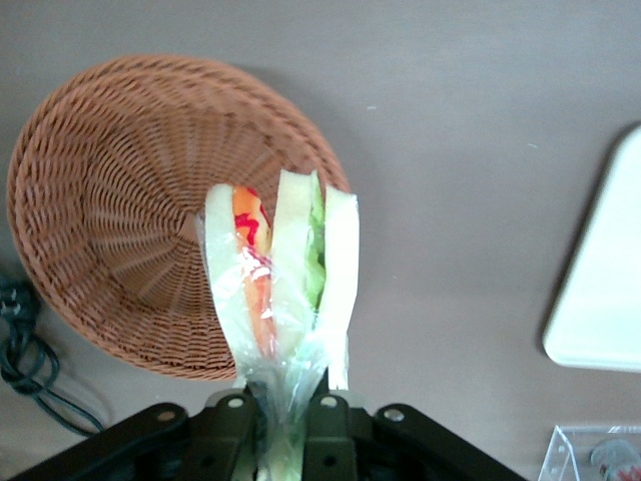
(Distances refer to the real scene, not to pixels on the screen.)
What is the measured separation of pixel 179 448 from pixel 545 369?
0.468 metres

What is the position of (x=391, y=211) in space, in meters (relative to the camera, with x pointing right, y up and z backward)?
(0.065, 0.033, -0.374)

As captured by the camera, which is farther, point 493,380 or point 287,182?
point 493,380

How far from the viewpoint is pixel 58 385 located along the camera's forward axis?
18.14 inches

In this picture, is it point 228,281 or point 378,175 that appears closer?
point 228,281

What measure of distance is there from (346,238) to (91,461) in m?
0.094

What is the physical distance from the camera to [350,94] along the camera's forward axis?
33.1 cm

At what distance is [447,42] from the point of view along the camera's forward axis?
0.316m

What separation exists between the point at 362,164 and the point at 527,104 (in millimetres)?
151

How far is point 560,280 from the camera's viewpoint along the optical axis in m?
0.405

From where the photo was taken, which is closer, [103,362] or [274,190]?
[274,190]

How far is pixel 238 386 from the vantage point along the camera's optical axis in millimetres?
128

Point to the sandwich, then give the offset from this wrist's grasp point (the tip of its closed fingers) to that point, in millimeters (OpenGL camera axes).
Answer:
(282, 268), offset (-2, 45, 30)

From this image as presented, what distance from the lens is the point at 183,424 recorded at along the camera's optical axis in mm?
107

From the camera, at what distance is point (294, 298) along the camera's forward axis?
0.433 ft

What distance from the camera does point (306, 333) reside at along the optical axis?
0.427 ft

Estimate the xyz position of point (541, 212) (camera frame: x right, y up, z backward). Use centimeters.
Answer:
(21.2, 3.2, -37.5)

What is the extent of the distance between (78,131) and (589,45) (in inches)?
16.69
